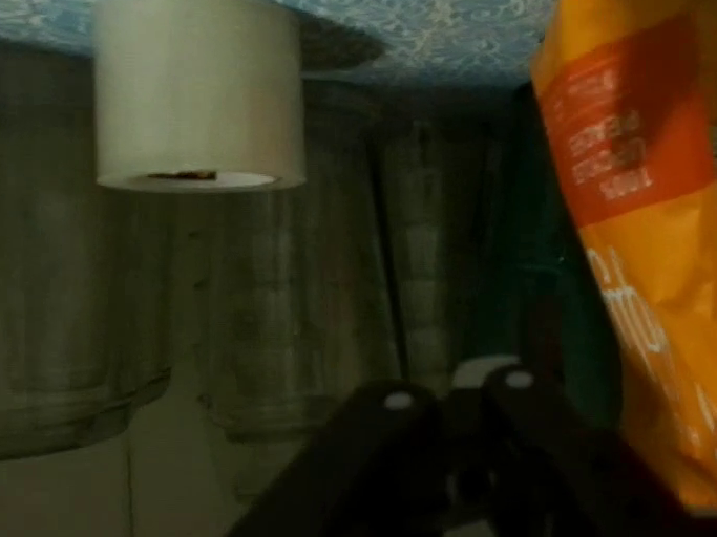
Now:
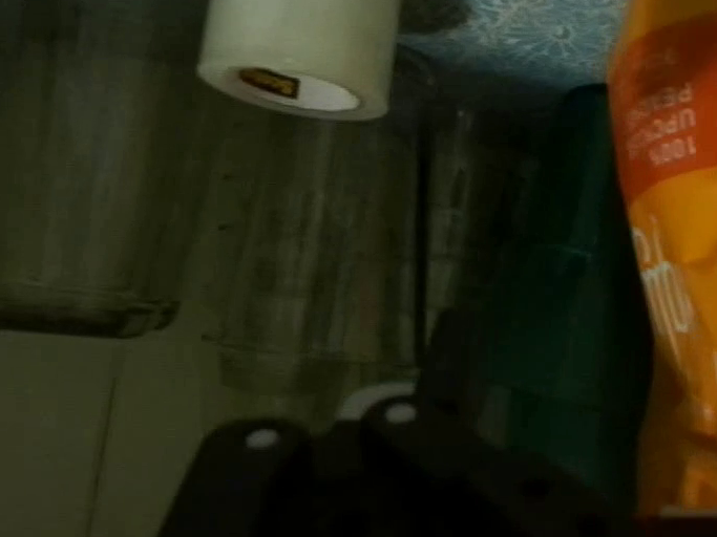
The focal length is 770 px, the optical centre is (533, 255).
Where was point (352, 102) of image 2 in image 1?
[268, 178]
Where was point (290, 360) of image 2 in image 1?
[290, 404]
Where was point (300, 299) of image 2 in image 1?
[287, 344]
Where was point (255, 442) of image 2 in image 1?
on the gripper
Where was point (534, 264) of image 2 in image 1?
[508, 280]
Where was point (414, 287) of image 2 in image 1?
[394, 318]
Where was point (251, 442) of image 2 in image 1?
on the gripper
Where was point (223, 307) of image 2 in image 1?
[213, 364]
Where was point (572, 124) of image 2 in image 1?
[523, 124]
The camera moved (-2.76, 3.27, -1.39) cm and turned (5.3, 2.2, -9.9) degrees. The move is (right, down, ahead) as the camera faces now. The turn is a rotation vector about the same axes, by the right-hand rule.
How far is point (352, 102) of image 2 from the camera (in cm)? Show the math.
In image 1: (268, 178)
Lens distortion: small
With the camera's turn undone = (268, 178) rotated by (-5.3, -2.2, 9.9) degrees = (248, 201)
Parallax in x = 248 - 352 = -104 px
Pixels from centre = 248 - 533 = -285 px
Depth = (focal length * move right - pixels from centre * move ahead) / parallax = (770 * (-2.76) - (-285) * (-1.39)) / (-104) = (-2125.2 - 396.15) / (-104) = -2521.35 / (-104) = 24.2 cm
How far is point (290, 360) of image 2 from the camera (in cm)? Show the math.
In image 1: (290, 404)
Lens distortion: small
With the camera's turn undone = (290, 404) rotated by (-5.3, -2.2, 9.9) degrees = (223, 433)
Parallax in y = 433 - 360 = 73 px
Pixels from centre = 433 - 255 = 178 px
Depth = (focal length * move down - pixels from centre * move ahead) / parallax = (770 * 3.27 - 178 * (-1.39)) / 73 = (2517.9 - (-247.42)) / 73 = 2765.32 / 73 = 37.9 cm
